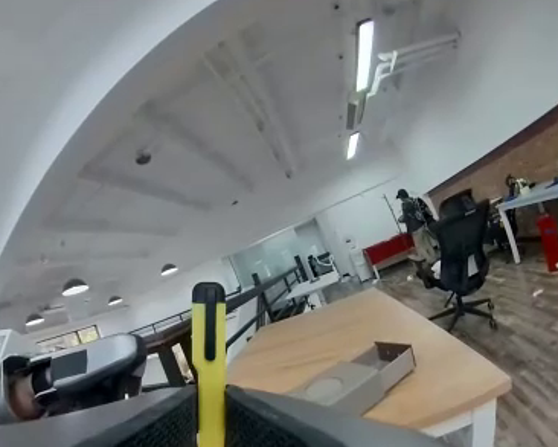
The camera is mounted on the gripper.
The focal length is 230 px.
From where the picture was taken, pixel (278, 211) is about 6.26 m away.
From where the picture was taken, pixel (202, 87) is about 2.61 m away.
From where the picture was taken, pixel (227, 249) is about 6.48 m away.
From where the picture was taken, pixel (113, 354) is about 0.12 m away.
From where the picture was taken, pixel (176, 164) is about 3.71 m away.
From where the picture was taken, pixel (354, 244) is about 5.55 m away.
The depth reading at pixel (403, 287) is 3.72 m.
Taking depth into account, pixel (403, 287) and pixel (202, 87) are 4.11 m apart.
